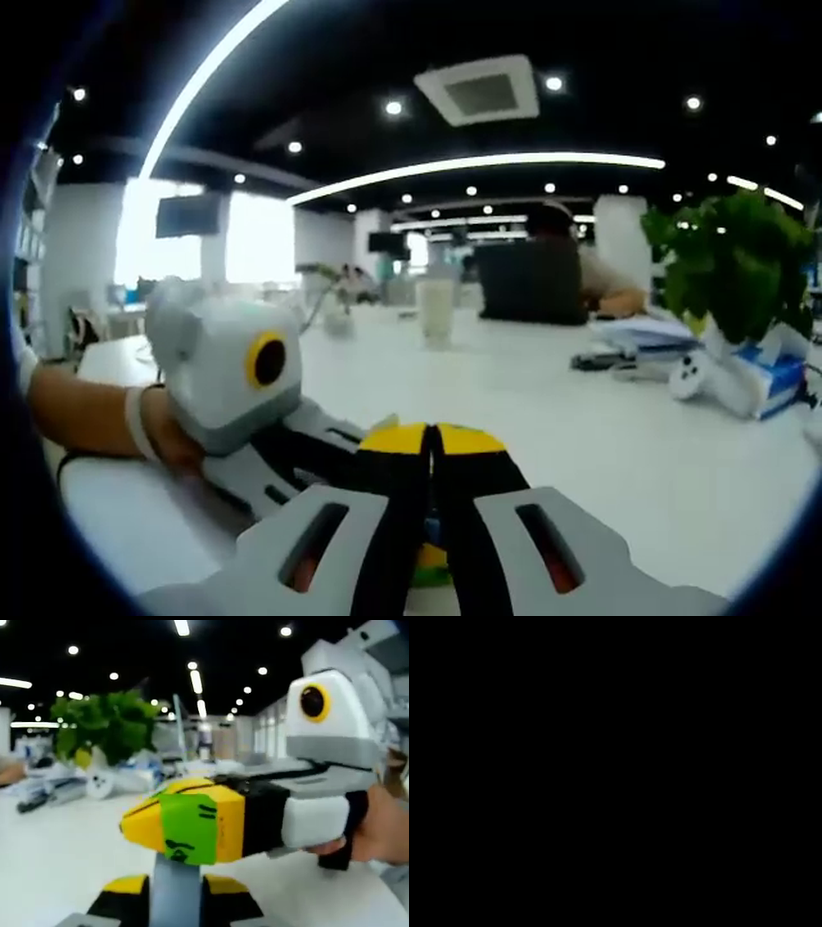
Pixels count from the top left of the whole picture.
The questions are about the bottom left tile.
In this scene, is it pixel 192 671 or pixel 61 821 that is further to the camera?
pixel 192 671

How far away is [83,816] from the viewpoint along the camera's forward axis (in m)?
0.230

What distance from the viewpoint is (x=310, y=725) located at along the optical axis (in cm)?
10.7

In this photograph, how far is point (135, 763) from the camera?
420 mm

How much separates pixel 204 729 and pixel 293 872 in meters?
6.218

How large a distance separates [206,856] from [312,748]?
0.104 metres

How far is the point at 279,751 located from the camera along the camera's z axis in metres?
5.099

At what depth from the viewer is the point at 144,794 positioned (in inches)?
14.78

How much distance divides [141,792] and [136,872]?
0.889 ft

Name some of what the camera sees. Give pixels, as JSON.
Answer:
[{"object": "white table", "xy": [15, 870]}]

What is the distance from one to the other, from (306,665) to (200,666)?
2345 mm

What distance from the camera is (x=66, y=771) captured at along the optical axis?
0.526 m

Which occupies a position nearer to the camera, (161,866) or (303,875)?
(161,866)

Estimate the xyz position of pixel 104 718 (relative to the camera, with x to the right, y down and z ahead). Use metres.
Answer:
(-0.207, -0.123, 0.322)

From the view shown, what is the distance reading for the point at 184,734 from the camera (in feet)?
1.797

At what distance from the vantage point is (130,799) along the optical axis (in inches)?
13.15

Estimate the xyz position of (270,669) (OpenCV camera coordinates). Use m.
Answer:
(1.601, -2.426, 3.440)

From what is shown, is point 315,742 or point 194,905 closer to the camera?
point 194,905
